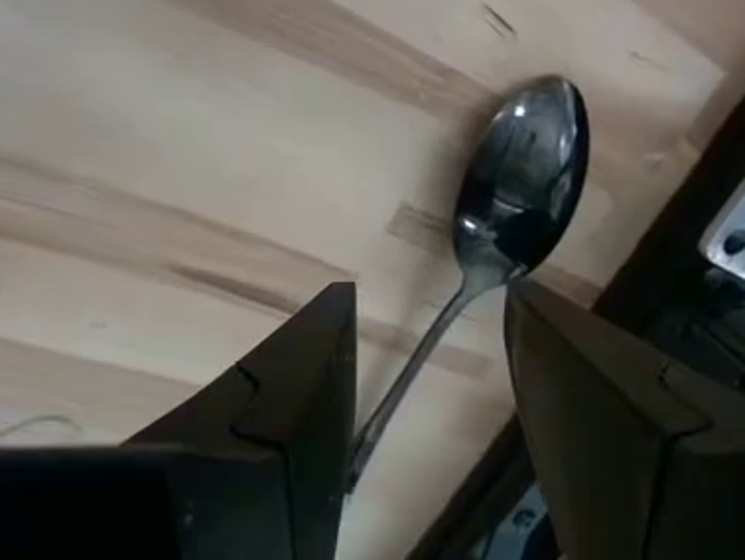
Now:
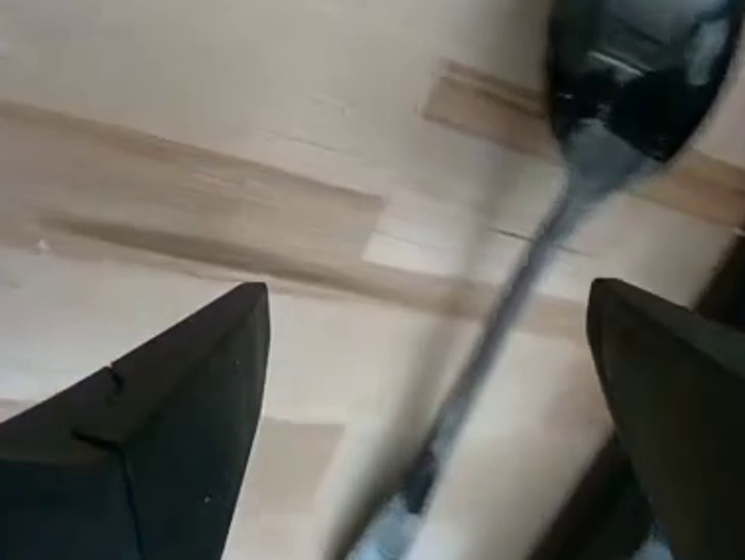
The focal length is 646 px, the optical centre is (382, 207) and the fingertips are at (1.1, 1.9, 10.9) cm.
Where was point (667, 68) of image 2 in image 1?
[538, 205]
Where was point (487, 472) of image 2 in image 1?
[401, 463]
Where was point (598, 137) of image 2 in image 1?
[490, 250]
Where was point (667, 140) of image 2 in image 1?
[534, 256]
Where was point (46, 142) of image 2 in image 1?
[178, 225]
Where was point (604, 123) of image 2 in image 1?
[494, 242]
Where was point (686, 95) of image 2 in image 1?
[549, 223]
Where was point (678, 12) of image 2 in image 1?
[545, 170]
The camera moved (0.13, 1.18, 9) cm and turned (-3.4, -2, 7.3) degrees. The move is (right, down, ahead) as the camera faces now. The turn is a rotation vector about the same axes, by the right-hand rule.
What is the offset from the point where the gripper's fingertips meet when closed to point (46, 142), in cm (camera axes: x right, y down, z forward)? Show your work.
In image 1: (178, 225)
Lens distortion: small
Corrected for the turn = (178, 225) rotated by (3.4, 2, -7.3) degrees = (204, 211)
Shift in x = 204 - 46 = 158 px
Pixels from centre = 204 - 382 = -178 px
Depth = (focal length * move right - pixels from centre * move ahead) / shift = (646 * 0.13 - (-178) * 9) / 158 = (83.98 - (-1602)) / 158 = 1685.98 / 158 = 10.7 cm
Right of the camera = (x - centre x) * depth / focal length = (46 - 382) * 10.7 / 646 = -5.6 cm
Down from the camera = (y - centre y) * depth / focal length = (142 - 207) * 10.7 / 646 = -1.1 cm
Offset = (right, down, depth) - fingertips = (-5.6, -1.1, 10.7) - (1.1, 1.9, 10.9) = (-6.7, -3.0, -0.2) cm
Between the fingers? no
